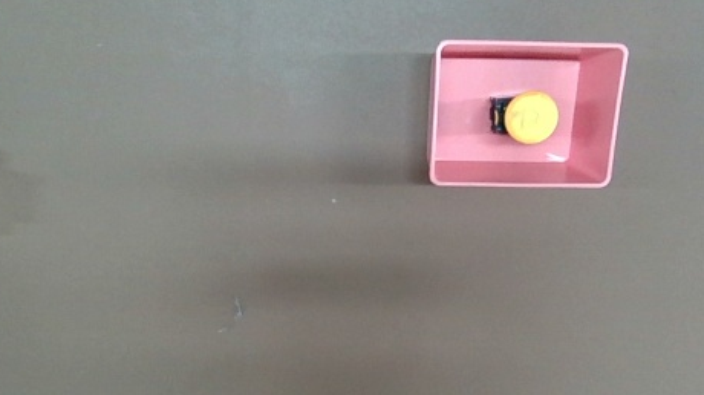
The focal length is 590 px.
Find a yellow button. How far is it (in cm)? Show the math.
Location: (533, 110)
Opposite edges: (505, 117), (557, 117)
Apparent span = 557 − 505 = 52 px
Actual span ≈ 3.9 cm
Distance = focal length × actual span ÷ apparent span = 590 × 3.9 ÷ 52 = 44.2 cm
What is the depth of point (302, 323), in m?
0.575
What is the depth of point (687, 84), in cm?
51.6
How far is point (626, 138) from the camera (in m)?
0.529
